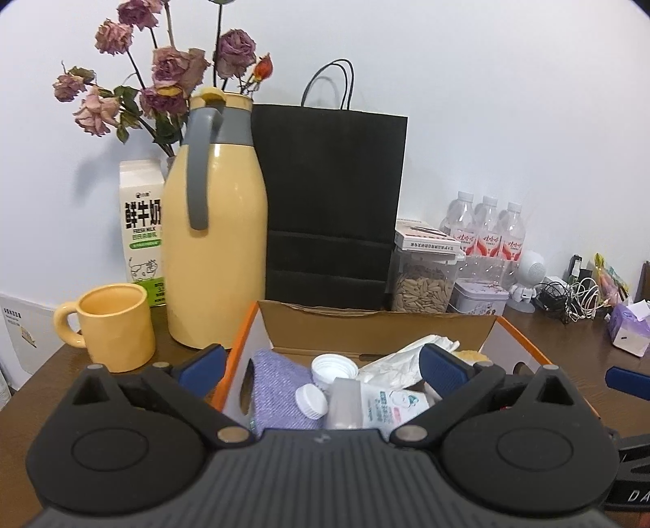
| point-to-point distance the loose white cap @ (334,365)–the open cardboard box @ (382,325) | 121 millimetres |
| the purple cloth @ (280,390) camera distance | 220 millimetres |
| distance camera to the loose white cap @ (334,365) | 260 millimetres |
| camera depth of the yellow thermos @ (215,252) | 318 millimetres |
| farthest of the open cardboard box @ (382,325) and the white-capped bottle @ (377,406) | The open cardboard box |
| point (458,252) depth estimate | 431 millimetres |
| closer one (point (360,203), point (163,241)) | Point (163,241) |
| depth to point (417,210) | 571 millimetres |
